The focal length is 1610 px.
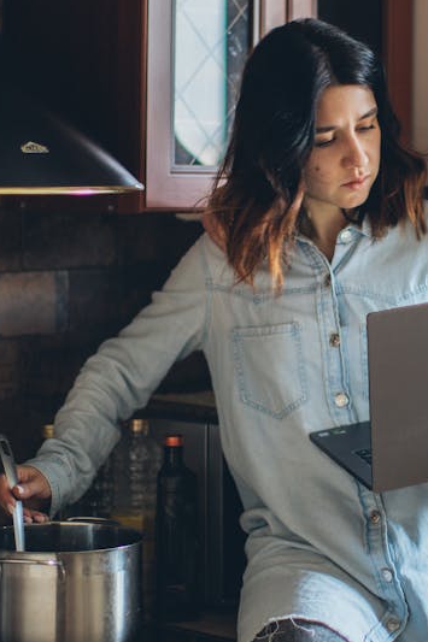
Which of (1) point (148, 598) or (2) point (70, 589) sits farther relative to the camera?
(1) point (148, 598)

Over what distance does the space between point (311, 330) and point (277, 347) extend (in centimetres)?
5

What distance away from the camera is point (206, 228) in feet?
7.06

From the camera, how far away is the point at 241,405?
2103 mm

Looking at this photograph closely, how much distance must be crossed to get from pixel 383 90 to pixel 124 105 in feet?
1.20

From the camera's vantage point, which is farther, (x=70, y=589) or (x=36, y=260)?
(x=36, y=260)

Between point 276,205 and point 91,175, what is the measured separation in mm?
244

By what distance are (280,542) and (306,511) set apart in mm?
54

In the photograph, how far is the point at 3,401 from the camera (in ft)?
8.14

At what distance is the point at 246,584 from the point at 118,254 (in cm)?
73

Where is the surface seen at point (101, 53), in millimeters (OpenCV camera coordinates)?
(-157, -376, 2255)

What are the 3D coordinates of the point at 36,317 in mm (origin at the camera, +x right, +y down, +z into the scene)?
(-275, -6, 2511)

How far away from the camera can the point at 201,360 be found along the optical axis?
2.70 meters

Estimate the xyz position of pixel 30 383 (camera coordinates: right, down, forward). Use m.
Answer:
(-0.28, 0.10, 2.50)

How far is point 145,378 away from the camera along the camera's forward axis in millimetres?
2185

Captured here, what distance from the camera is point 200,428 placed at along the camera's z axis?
2.32 m

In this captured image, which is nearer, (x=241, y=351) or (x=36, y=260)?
(x=241, y=351)

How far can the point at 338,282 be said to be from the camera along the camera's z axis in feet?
6.86

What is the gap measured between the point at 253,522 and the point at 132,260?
2.13 feet

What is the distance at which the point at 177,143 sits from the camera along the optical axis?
2.27 meters

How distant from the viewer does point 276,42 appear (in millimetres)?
2076
